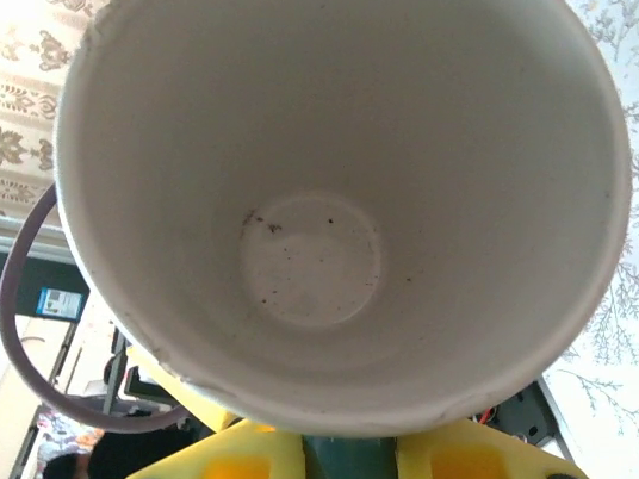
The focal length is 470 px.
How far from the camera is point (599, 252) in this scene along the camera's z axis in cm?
6.9

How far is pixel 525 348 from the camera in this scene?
6.8 cm

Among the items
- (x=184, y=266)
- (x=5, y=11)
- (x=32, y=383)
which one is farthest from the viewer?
(x=5, y=11)

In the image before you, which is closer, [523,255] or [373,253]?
[523,255]

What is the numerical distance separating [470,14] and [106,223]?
0.071 meters

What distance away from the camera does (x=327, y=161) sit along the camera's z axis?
12.8cm

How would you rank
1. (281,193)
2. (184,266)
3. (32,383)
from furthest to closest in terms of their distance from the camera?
(32,383) > (281,193) > (184,266)

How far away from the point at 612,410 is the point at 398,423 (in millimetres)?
355

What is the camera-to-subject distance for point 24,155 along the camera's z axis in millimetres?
625

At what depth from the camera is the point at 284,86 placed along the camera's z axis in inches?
4.12

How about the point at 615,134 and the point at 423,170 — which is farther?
the point at 423,170

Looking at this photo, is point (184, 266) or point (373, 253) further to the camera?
point (373, 253)

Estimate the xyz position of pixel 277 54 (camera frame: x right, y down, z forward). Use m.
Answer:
(-0.009, -0.038, 0.097)

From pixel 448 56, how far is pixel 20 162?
68.6 centimetres

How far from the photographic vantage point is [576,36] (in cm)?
7.2

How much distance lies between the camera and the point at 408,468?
0.064 metres

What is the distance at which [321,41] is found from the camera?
96 mm

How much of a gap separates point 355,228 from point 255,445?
7.8 cm

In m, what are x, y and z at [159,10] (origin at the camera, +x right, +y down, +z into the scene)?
(-0.025, -0.036, 0.075)

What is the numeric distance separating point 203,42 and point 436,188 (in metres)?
0.062

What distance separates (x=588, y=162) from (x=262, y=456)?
7.1 centimetres

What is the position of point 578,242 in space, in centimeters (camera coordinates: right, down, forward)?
(4.3, 0.1, 7.5)

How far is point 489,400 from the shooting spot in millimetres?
62
